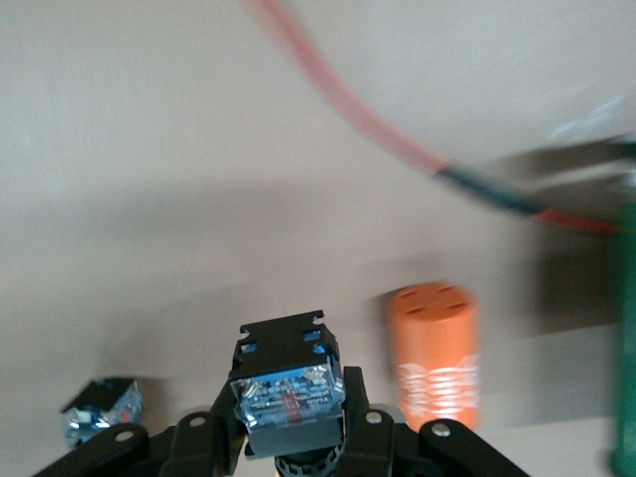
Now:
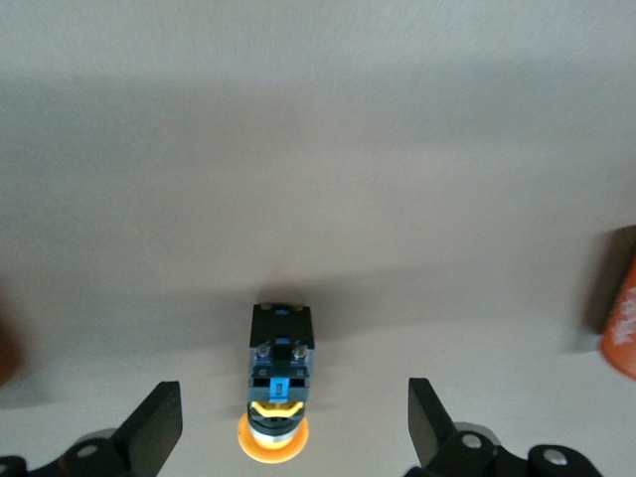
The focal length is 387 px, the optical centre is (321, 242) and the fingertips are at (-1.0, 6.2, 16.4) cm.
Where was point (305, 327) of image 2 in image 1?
[114, 395]
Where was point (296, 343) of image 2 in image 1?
[100, 409]
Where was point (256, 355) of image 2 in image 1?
[69, 421]
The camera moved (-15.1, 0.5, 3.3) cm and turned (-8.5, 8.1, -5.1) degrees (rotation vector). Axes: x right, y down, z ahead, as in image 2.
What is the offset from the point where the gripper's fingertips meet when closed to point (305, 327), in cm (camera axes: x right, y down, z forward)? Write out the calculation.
Same point in image 1: (114, 395)
Lens distortion: small
Without the rotation = (114, 395) rotated by (8.5, -8.1, 5.1) degrees = (38, 321)
Shift in x = 38 - 305 = -267 px
Pixels from centre = 38 - 321 = -283 px
Depth = (focal length * move right - pixels from centre * move ahead) / shift = (387 * (-15.1) - (-283) * 3.3) / (-267) = (-5843.7 - (-933.9)) / (-267) = -4909.8 / (-267) = 18.4 cm
Right of the camera = (x - centre x) * depth / focal length = (305 - 321) * 18.4 / 387 = -0.8 cm
Down from the camera = (y - centre y) * depth / focal length = (327 - 242) * 18.4 / 387 = 4.0 cm
From the fingertips = (right, down, depth) - fingertips = (-0.8, 4.0, 18.4) - (-1.0, 6.2, 16.4) = (0.2, -2.2, 2.0) cm
Would the fingertips close on that exact spot? no
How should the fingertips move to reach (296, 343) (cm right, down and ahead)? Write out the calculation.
Same point in image 1: (100, 409)
Lens distortion: small
Without the rotation = (100, 409) rotated by (8.5, -8.1, 5.1) degrees = (22, 334)
Shift in x = 22 - 296 = -274 px
Pixels from centre = 22 - 321 = -299 px
Depth = (focal length * move right - pixels from centre * move ahead) / shift = (387 * (-15.1) - (-299) * 3.3) / (-274) = (-5843.7 - (-986.7)) / (-274) = -4857 / (-274) = 17.7 cm
Right of the camera = (x - centre x) * depth / focal length = (296 - 321) * 17.7 / 387 = -1.1 cm
Down from the camera = (y - centre y) * depth / focal length = (343 - 242) * 17.7 / 387 = 4.6 cm
From the fingertips = (right, down, depth) - fingertips = (-1.1, 4.6, 17.7) - (-1.0, 6.2, 16.4) = (-0.1, -1.6, 1.3) cm
Would the fingertips close on that exact spot? maybe
